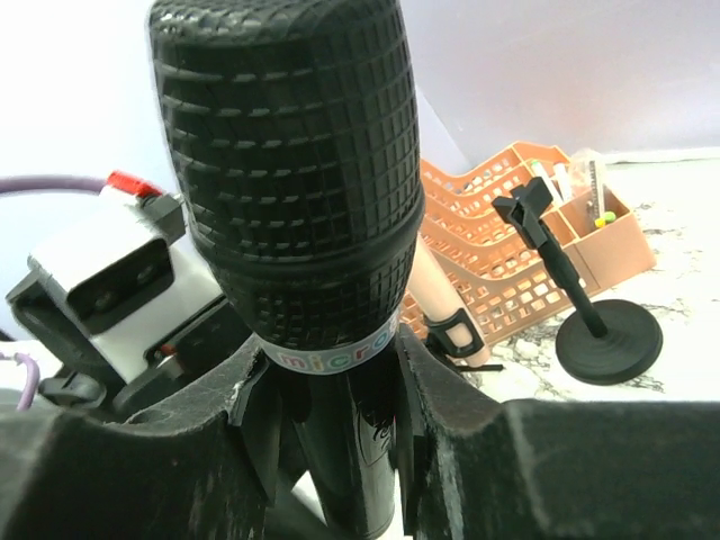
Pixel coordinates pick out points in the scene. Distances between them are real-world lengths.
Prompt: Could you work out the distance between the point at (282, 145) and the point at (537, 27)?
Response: 711 millimeters

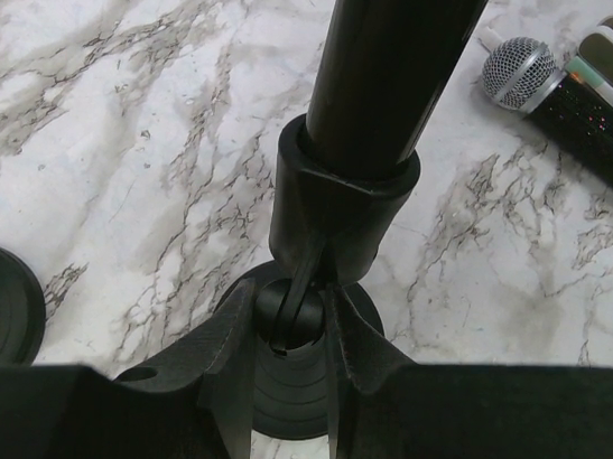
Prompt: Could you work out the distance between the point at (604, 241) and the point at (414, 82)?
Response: 299 millimeters

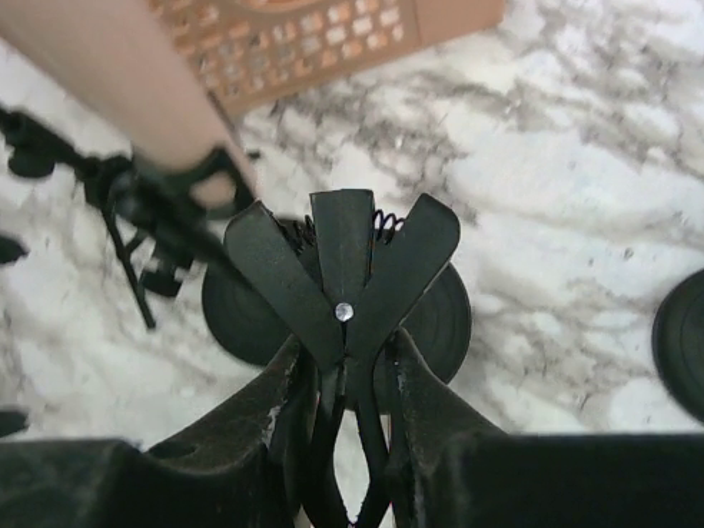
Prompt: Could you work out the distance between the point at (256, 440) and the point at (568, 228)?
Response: 357 millimeters

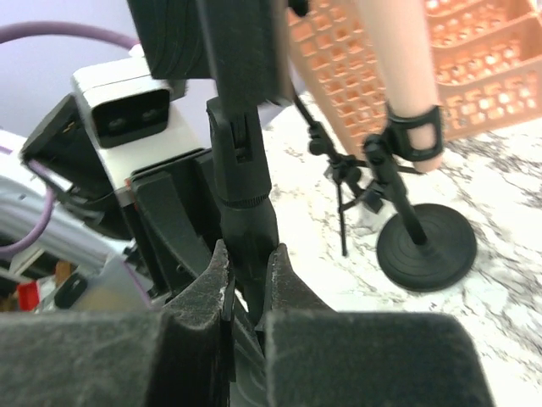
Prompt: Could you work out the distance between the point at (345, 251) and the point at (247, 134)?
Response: 367 millimeters

